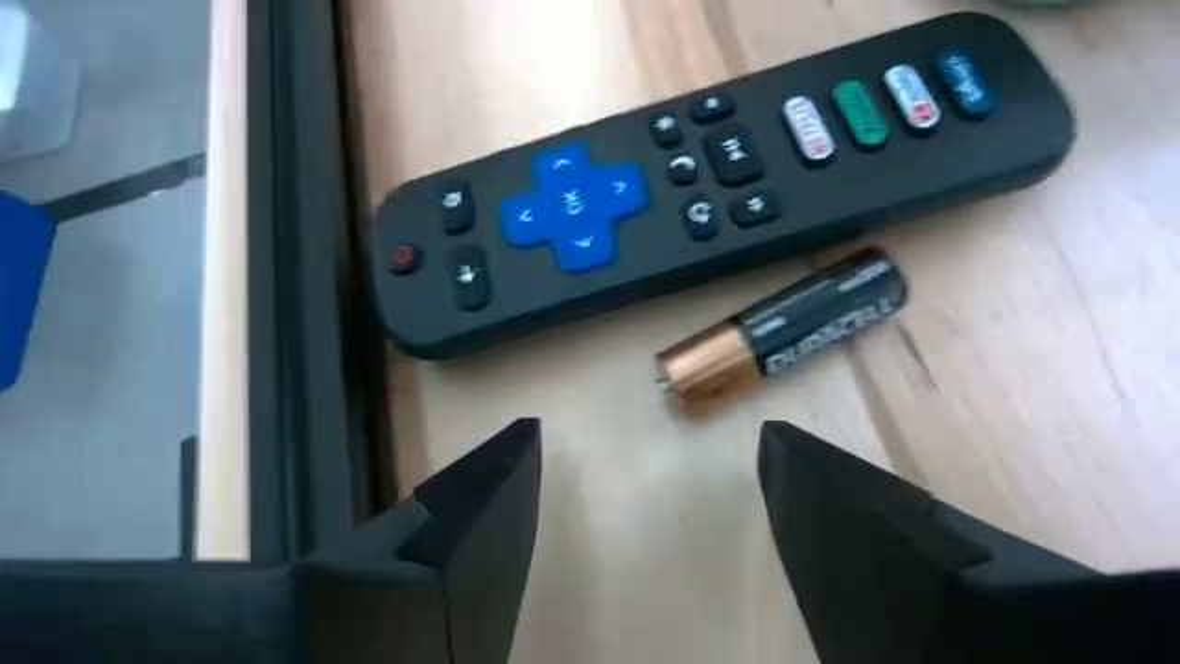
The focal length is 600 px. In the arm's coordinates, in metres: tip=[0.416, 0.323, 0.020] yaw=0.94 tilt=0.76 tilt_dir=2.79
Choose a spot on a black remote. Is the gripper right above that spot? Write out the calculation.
Black remote: pixel (719, 176)
Spot straight below the gripper: (655, 448)
Offset right in the picture ≈ 0.017 m
Offset up in the picture ≈ 0.047 m
Picture right, in the arm's axes = (cos(yaw), sin(yaw)) = (cos(0.94), sin(0.94)) = (0.590, 0.808)
Picture up, in the arm's axes = (-sin(yaw), cos(yaw)) = (-0.808, 0.590)
Move = offset right * picture right + offset up * picture up = 0.017 * (0.590, 0.808) + 0.047 * (-0.808, 0.590) = (-0.028, 0.041) m
Target = tip + move = (0.416, 0.323) + (-0.028, 0.041) = (0.388, 0.364) m
Distance to move = sqrt((-0.028)^2 + 0.041^2) = 0.050 m
Lined up (within 0.02 m)? 0.050 >= 0.02, so no
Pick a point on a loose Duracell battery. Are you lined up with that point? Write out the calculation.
Loose Duracell battery: pixel (790, 343)
Spot straight below the gripper: (655, 448)
Offset right in the picture ≈ 0.026 m
Offset up in the picture ≈ 0.017 m
Picture right, in the arm's axes = (cos(yaw), sin(yaw)) = (cos(0.94), sin(0.94)) = (0.590, 0.808)
Picture up, in the arm's axes = (-sin(yaw), cos(yaw)) = (-0.808, 0.590)
Move = offset right * picture right + offset up * picture up = 0.026 * (0.590, 0.808) + 0.017 * (-0.808, 0.590) = (0.002, 0.031) m
Target = tip + move = (0.416, 0.323) + (0.002, 0.031) = (0.418, 0.354) m
Distance to move = sqrt(0.002^2 + 0.031^2) = 0.031 m
Lined up (within 0.02 m)? 0.031 >= 0.02, so no
